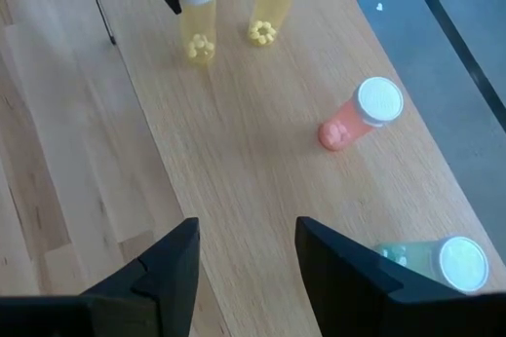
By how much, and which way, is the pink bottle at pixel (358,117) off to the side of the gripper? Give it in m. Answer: 0.065 m right
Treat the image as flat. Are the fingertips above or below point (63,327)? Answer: above
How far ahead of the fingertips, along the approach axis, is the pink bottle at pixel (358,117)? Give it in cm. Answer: 8.3 cm
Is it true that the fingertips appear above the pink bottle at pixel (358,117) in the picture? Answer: no
